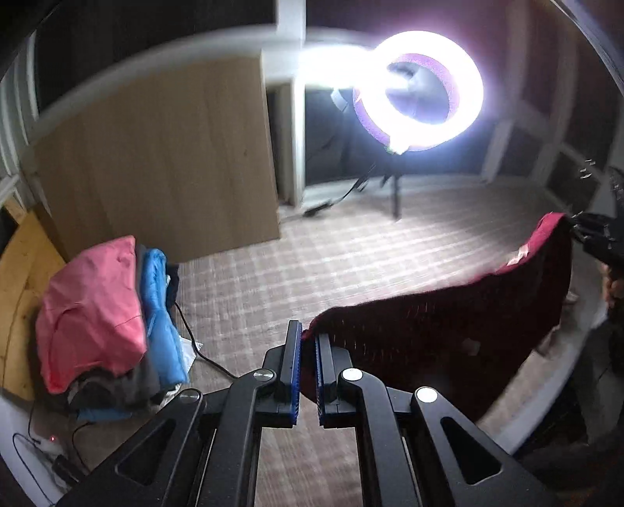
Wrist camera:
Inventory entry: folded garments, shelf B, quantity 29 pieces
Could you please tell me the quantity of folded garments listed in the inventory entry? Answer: 29 pieces
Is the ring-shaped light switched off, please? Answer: No, it is on.
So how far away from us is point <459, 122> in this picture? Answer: 388 mm
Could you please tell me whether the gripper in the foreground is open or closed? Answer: The gripper looks slightly open, with a narrow gap between its fingertips.
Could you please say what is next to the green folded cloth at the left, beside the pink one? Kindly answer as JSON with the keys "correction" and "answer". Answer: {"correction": "The bright cloth beside the pink one is blue, not green.", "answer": "The pink cloth is to its left."}
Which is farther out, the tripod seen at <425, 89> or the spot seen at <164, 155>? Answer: the tripod
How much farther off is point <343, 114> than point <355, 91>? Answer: 124 mm
